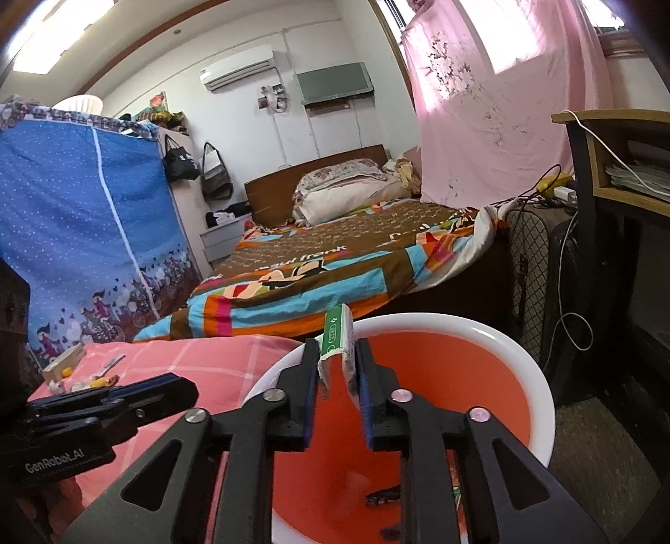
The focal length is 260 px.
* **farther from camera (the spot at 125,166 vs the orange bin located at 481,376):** spot at 125,166
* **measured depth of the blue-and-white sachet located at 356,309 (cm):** Not in this picture.
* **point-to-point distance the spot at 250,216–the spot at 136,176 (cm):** 120.8
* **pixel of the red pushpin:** Red pushpin not visible.
